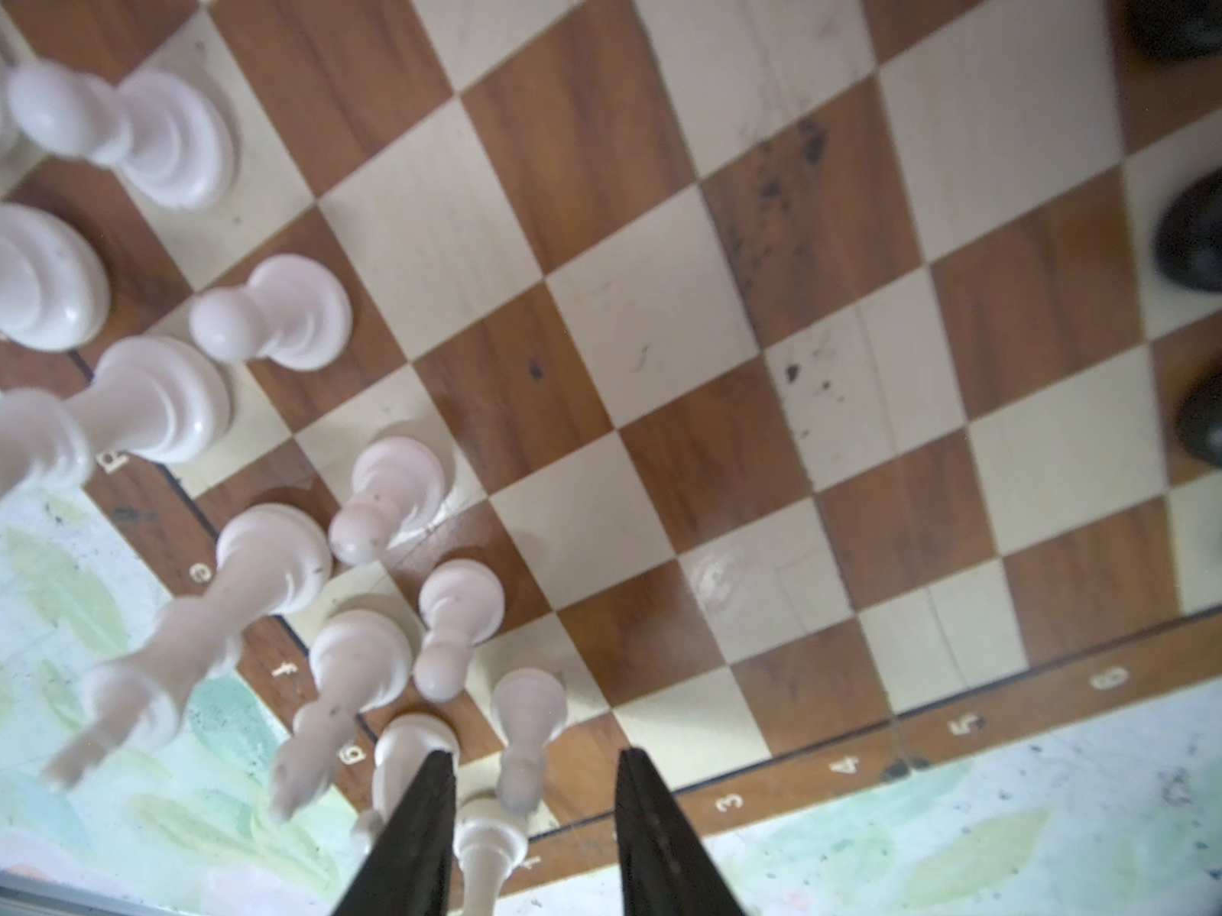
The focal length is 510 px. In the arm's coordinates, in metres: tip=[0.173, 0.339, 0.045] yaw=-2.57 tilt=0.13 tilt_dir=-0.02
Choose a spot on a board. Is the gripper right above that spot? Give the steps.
Board: pixel (609, 341)
Spot straight below the gripper: (529, 779)
Offset right in the picture ≈ 0.011 m
Offset up in the picture ≈ 0.071 m
Picture right, in the arm's axes = (cos(yaw), sin(yaw)) = (cos(-2.57), sin(-2.57)) = (-0.841, -0.541)
Picture up, in the arm's axes = (-sin(yaw), cos(yaw)) = (0.541, -0.841)
Move = offset right · picture right + offset up · picture up = 0.011 · (-0.841, -0.541) + 0.071 · (0.541, -0.841) = (0.029, -0.066) m
Target = tip + move = (0.173, 0.339) + (0.029, -0.066) = (0.202, 0.273) m
Distance to move = √(0.029² + (-0.066)²) = 0.072 m
Lined up (within 0.02 m)? 0.072 ≥ 0.02, so no
